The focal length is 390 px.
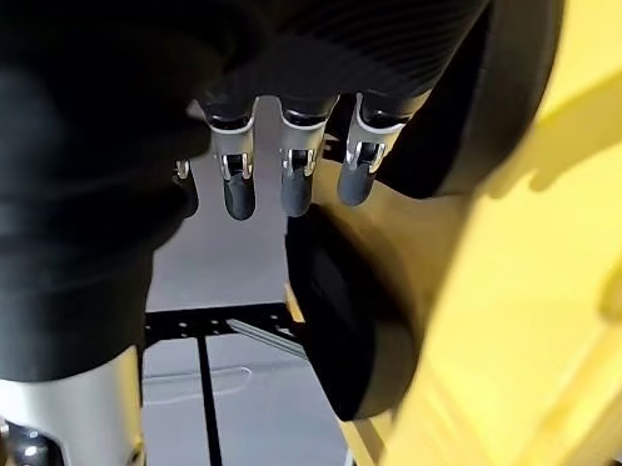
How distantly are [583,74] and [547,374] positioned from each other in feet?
0.478

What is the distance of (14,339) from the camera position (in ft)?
0.178

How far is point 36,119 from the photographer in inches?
1.69

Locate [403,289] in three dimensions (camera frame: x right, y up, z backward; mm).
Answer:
(81, -50, -354)

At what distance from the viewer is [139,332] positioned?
0.224 feet

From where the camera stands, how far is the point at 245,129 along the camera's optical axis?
16.4cm

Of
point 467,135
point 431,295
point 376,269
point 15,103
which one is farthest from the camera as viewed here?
point 376,269

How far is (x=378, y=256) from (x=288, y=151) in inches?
9.23

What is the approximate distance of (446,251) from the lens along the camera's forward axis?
0.978 ft

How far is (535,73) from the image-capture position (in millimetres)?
210

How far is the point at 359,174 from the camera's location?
6.94 inches

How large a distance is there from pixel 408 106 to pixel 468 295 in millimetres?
186

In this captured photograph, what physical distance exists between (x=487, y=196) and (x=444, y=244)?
0.054m

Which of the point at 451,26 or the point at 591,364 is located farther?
the point at 591,364

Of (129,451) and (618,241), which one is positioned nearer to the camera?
(129,451)

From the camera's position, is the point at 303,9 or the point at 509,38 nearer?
the point at 303,9

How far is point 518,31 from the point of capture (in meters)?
0.199

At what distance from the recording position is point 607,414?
188 mm

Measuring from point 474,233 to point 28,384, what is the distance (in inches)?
10.19

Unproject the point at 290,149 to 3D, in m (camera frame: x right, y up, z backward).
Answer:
(-0.009, 0.036, -0.173)

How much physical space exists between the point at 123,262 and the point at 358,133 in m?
0.119

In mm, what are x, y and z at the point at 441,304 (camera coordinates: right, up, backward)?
(98, -55, -306)

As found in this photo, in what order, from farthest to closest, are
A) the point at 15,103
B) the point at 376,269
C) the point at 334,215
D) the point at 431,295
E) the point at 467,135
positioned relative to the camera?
the point at 334,215 → the point at 376,269 → the point at 431,295 → the point at 467,135 → the point at 15,103
